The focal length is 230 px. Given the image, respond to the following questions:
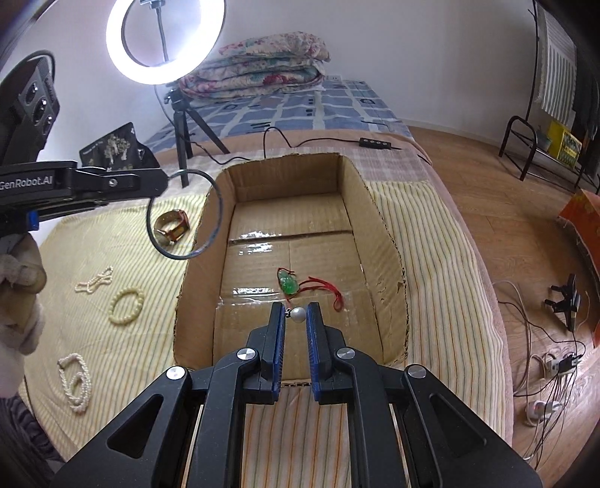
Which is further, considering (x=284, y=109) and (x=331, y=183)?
(x=284, y=109)

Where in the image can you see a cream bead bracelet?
[126,300]

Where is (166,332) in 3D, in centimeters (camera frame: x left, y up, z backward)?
(13.9, -8.9, -21.0)

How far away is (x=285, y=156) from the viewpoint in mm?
287

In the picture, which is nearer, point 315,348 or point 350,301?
point 315,348

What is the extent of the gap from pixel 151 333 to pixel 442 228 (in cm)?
37.8

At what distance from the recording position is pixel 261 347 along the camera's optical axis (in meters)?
0.084

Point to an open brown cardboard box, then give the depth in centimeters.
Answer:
(386, 239), 18.9 centimeters

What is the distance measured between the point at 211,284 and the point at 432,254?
0.814ft

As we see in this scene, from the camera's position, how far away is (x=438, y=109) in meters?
1.190

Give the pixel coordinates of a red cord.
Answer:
(338,301)

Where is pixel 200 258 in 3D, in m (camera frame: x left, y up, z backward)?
(0.091, -0.009, -0.208)

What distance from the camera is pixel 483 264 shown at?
24.0 centimetres

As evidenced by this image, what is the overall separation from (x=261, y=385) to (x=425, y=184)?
1.207ft

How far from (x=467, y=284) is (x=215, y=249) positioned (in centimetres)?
28.8

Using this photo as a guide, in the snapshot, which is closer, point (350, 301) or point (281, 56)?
point (350, 301)

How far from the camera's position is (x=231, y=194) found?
12.17 inches

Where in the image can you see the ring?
(216, 210)

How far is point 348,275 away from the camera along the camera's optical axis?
23.3cm

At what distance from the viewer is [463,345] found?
16.8 cm

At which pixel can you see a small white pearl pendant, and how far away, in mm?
[298,312], 123 mm

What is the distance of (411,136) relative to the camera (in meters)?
0.508
